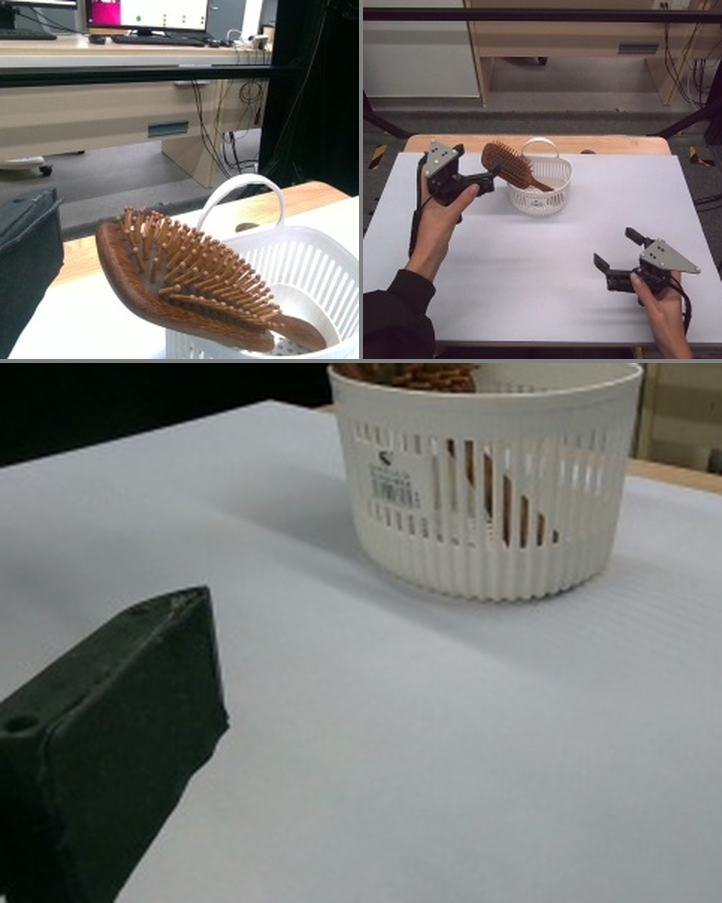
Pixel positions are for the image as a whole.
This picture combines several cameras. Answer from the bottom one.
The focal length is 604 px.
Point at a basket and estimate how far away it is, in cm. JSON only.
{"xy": [485, 500], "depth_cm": 26.5}
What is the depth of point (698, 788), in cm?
19.1
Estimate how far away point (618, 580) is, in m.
0.31
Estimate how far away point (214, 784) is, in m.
0.20
